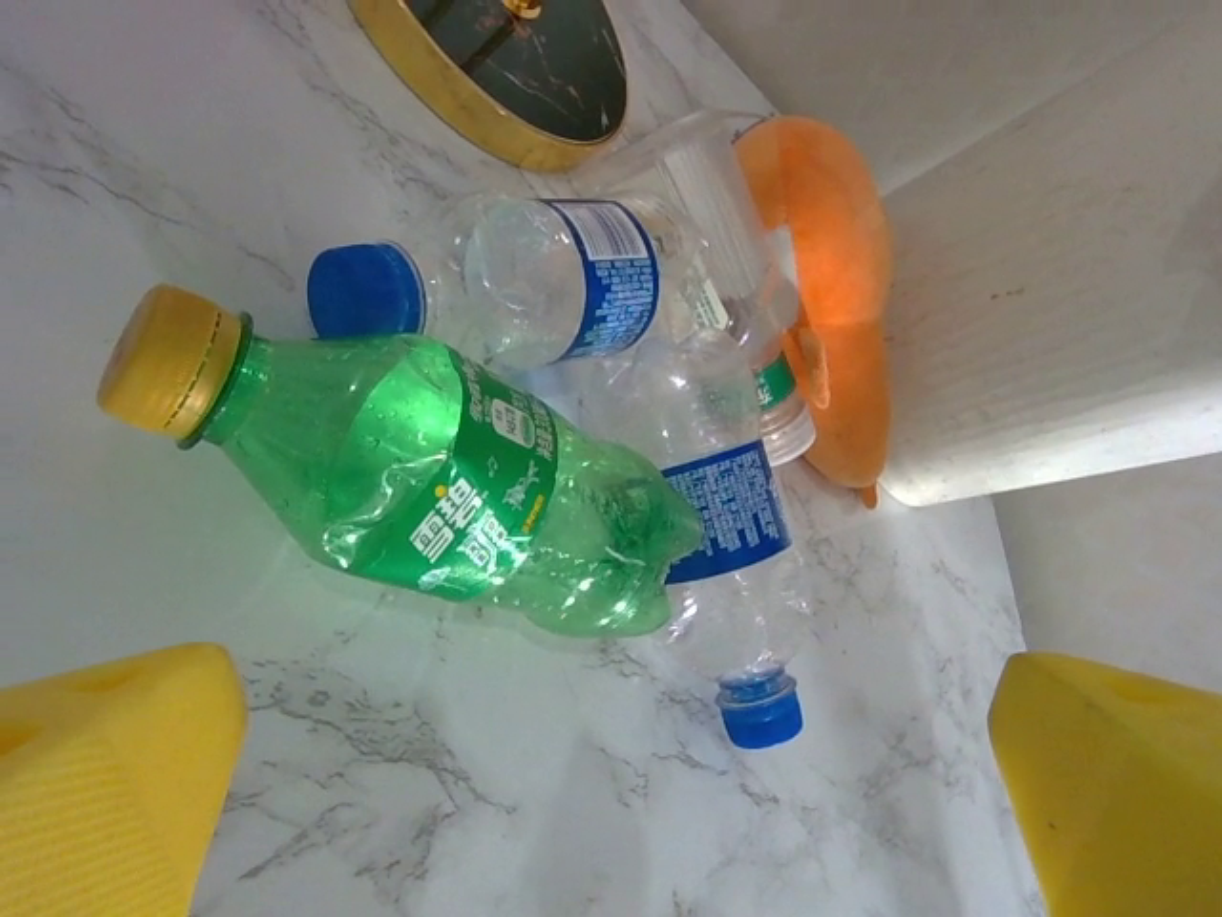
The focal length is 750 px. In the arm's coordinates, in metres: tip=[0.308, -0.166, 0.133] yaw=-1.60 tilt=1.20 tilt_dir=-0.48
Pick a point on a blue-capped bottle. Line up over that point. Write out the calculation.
Blue-capped bottle: at (527, 285)
Spot straight below the gripper: (216, 746)
Gap right in the picture ≈ 0.038 m
Gap up in the picture ≈ 0.131 m
Picture right, in the arm's axes = (cos(yaw), sin(yaw)) = (cos(-1.60), sin(-1.60)) = (-0.029, -1.000)
Picture up, in the arm's axes = (-sin(yaw), cos(yaw)) = (1.000, -0.029)
Move = gap right · picture right + gap up · picture up = 0.038 · (-0.029, -1.000) + 0.131 · (1.000, -0.029) = (0.130, -0.042) m
Target = tip + move = (0.308, -0.166) + (0.130, -0.042) = (0.438, -0.208) m
Distance to move = √(0.130² + (-0.042)²) = 0.137 m
Already lined up (within 0.02 m)? 0.137 ≥ 0.02, so no
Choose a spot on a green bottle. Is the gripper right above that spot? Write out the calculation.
Green bottle: at (422, 476)
Spot straight below the gripper: (216, 746)
Gap right in the picture ≈ 0.008 m
Gap up in the picture ≈ 0.054 m
Picture right, in the arm's axes = (cos(yaw), sin(yaw)) = (cos(-1.60), sin(-1.60)) = (-0.029, -1.000)
Picture up, in the arm's axes = (-sin(yaw), cos(yaw)) = (1.000, -0.029)
Move = gap right · picture right + gap up · picture up = 0.008 · (-0.029, -1.000) + 0.054 · (1.000, -0.029) = (0.054, -0.010) m
Target = tip + move = (0.308, -0.166) + (0.054, -0.010) = (0.362, -0.176) m
Distance to move = √(0.054² + (-0.010)²) = 0.055 m
Lined up (within 0.02 m)? 0.055 ≥ 0.02, so no
